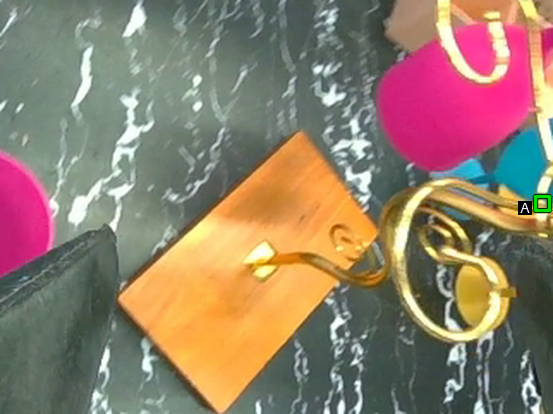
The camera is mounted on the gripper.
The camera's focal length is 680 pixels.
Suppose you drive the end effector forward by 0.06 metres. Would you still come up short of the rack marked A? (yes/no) yes
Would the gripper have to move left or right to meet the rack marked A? right
